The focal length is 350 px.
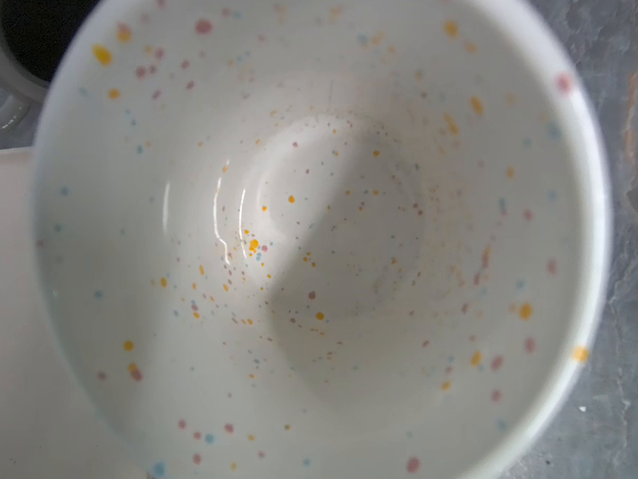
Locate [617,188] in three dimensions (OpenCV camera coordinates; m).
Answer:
(0.167, -0.026, 0.210)

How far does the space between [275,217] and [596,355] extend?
0.187 m

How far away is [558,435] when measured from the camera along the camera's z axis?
0.190 meters

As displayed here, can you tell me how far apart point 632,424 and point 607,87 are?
17.5 centimetres

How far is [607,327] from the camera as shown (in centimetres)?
19.8

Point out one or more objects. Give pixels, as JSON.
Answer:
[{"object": "speckled mug", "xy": [319, 236]}]

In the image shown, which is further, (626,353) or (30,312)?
(30,312)

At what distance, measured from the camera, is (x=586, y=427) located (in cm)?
18.9

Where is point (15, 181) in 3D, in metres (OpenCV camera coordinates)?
(-0.211, -0.038, 0.235)

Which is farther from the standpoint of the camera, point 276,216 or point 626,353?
point 626,353

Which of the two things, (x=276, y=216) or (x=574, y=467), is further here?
(x=574, y=467)

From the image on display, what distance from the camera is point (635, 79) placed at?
21.9cm

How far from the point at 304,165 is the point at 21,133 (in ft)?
0.775

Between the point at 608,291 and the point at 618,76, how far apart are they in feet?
0.388

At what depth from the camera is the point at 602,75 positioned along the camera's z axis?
0.221 metres

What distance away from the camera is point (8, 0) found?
14.4cm

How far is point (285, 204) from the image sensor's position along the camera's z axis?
14.0 cm

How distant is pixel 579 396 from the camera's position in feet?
0.631
